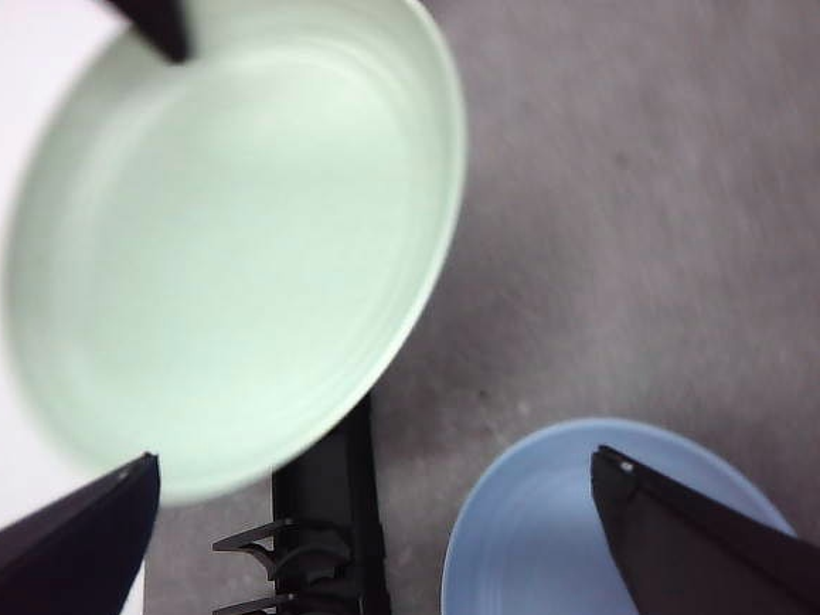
For alignment with the blue plate near [595, 553], the direction of travel is right.
Of the green plate near [225, 243] and the rack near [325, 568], the one with less distance to the fingertips is the green plate.
